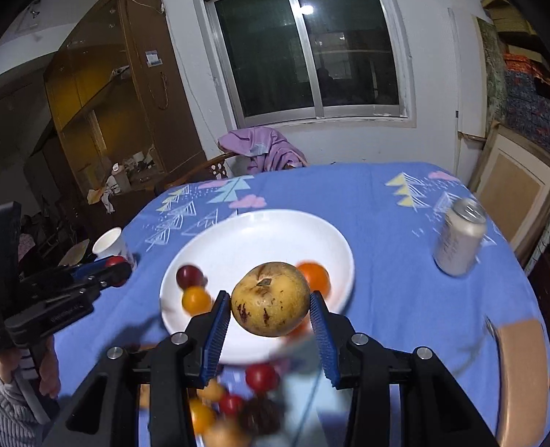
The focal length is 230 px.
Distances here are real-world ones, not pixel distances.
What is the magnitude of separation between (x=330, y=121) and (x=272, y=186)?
0.919 metres

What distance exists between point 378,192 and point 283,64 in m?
1.195

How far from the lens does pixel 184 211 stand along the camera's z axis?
0.533m

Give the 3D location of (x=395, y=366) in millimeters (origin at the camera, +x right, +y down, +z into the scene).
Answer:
(45, 51, 62)

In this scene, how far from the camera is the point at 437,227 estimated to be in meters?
0.303

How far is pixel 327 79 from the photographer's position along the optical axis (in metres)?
1.131

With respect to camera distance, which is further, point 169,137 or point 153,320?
point 169,137

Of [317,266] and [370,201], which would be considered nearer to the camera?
[317,266]

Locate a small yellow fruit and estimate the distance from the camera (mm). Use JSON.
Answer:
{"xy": [195, 299], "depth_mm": 239}

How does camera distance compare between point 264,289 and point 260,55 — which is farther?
point 260,55

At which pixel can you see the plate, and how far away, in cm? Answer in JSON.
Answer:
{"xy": [262, 231], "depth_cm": 36.7}

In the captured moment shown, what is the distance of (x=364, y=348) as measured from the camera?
0.069 meters

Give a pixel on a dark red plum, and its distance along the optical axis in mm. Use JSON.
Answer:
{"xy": [189, 276], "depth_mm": 276}

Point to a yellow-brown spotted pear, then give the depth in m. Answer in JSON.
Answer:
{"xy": [270, 299], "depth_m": 0.107}

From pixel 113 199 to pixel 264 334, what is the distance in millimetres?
1492

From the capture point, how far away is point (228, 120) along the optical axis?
1349 mm

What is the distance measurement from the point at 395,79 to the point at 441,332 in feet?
4.598

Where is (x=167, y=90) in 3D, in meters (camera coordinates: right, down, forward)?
(-0.628, -0.801, 1.056)

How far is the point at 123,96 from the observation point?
1.164m

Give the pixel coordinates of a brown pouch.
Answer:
(522, 385)

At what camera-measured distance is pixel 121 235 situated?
1.141 ft

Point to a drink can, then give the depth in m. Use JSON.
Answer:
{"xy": [459, 242], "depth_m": 0.199}

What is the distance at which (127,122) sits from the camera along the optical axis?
4.342 feet
